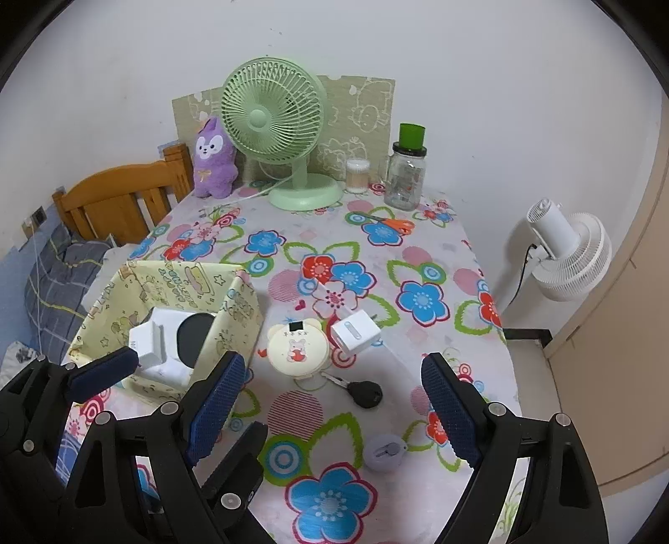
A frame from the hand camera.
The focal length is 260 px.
<question>Range to the point at x=241, y=130 (centimeters)?</question>
<answer>Estimated at 38.2 centimeters.</answer>
<question>Tell me the distance from the viewpoint to the point at x=340, y=82. Give it in centimeters.</question>
<answer>That's 45.8 centimeters.</answer>
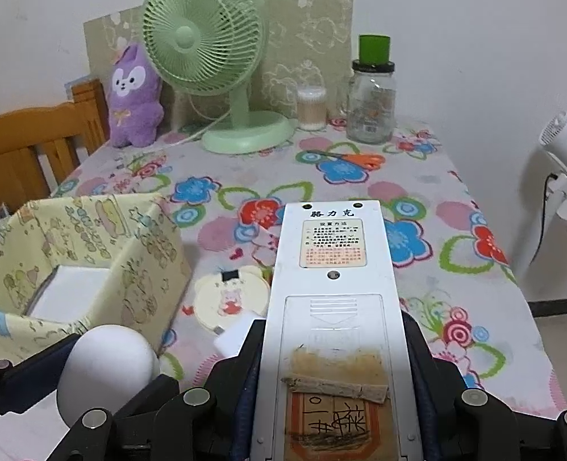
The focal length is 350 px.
<question>Range to the point at x=484, y=120 (centimeters)?</question>
<answer>Estimated at 65.0 centimeters.</answer>
<question>Tell me the distance from the viewpoint to the point at x=208, y=178. Give it in centimeters.</question>
<answer>That's 52.0 centimeters.</answer>
